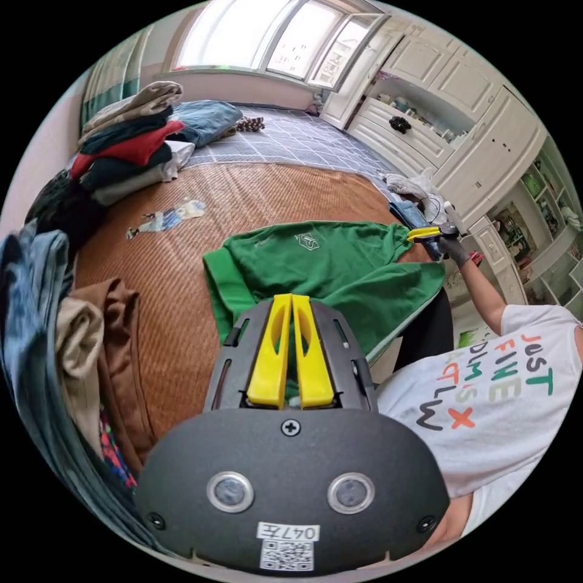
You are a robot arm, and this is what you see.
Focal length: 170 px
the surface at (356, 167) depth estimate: 55 in.
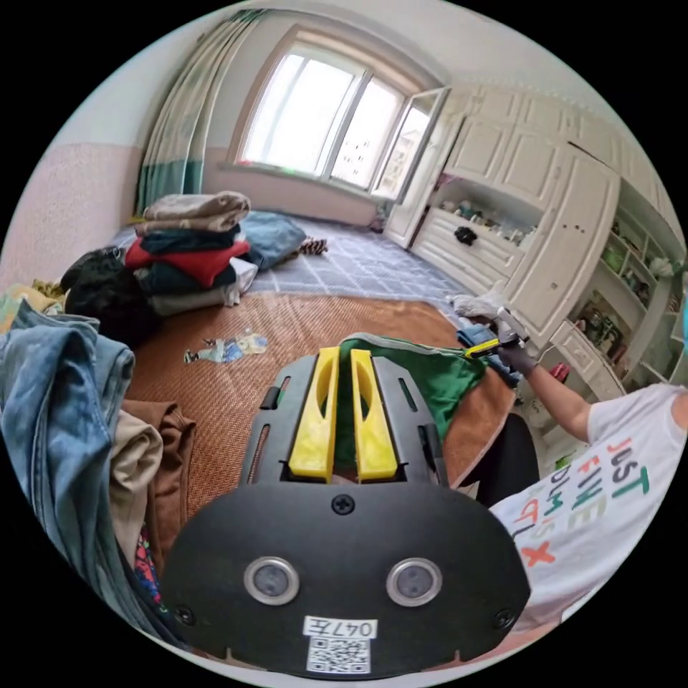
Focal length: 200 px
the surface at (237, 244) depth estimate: 28 in.
